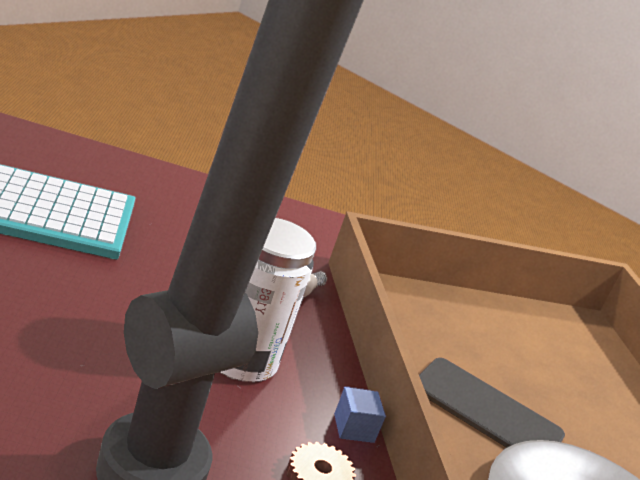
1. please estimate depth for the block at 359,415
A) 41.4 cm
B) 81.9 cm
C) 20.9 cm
B
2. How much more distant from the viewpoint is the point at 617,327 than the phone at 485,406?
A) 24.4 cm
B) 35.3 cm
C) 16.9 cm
A
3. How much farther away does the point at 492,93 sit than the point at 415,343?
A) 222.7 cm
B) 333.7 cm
B
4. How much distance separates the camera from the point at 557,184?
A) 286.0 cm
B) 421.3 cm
B
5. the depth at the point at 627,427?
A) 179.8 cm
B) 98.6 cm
B
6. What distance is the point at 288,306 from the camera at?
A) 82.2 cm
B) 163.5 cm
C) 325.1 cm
A
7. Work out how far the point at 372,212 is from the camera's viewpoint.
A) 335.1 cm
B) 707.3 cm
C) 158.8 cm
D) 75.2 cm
A
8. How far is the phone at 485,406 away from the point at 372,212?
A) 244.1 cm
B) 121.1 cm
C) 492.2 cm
A
